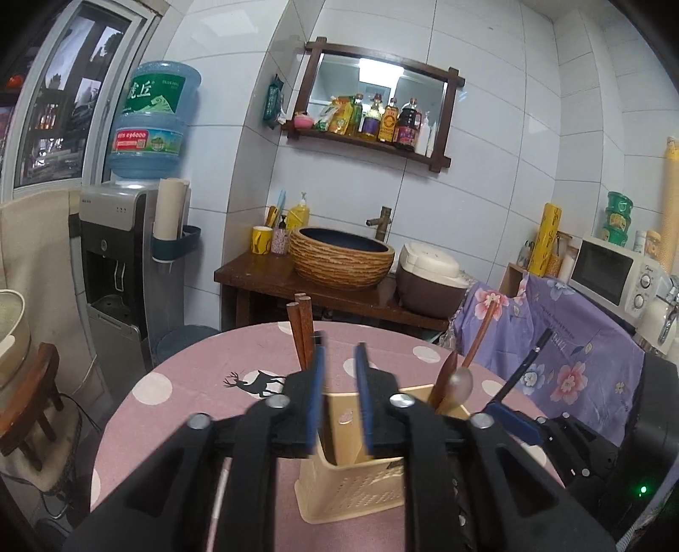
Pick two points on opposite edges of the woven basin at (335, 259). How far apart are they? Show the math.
Real span ≈ 34.3 cm
Opposite edges: (289, 247), (387, 272)
Span in pixels = √((387 − 289)² + (272 − 247)²) = 101 px
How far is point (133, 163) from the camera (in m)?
0.510
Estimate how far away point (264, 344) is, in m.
0.491
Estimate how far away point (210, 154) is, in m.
0.710
